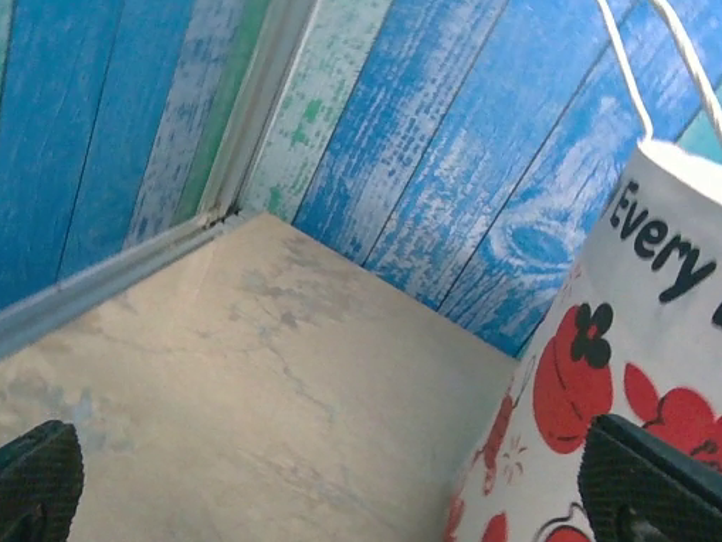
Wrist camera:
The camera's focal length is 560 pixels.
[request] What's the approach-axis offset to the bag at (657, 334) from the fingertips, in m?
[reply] 0.073 meters
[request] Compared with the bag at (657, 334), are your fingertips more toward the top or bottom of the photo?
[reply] Bottom
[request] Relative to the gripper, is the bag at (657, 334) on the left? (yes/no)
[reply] No
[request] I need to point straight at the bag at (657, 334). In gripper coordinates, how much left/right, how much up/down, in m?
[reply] Right by 0.102 meters and down by 0.027 meters
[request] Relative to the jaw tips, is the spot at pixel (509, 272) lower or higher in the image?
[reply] Higher
